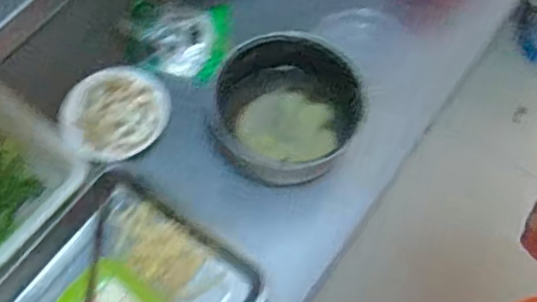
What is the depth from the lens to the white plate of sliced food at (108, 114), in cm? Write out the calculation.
Edge pixels: (57, 115), (170, 114)
True span across the line of sight ≈ 16.3 cm
Span in the image = √((170 − 57)² + (115 − 114)²) = 113 px
Focal length ≈ 600 px
Distance from the camera = focal length × true span / span in the image = 600 × 16.3 / 113 = 86.5 cm
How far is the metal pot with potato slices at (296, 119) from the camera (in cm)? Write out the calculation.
Edge pixels: (211, 111), (364, 111)
True span across the line of sight ≈ 22.2 cm
Span in the image = 364 − 211 = 153 px
Distance from the camera = focal length × true span / span in the image = 600 × 22.2 / 153 = 87.1 cm
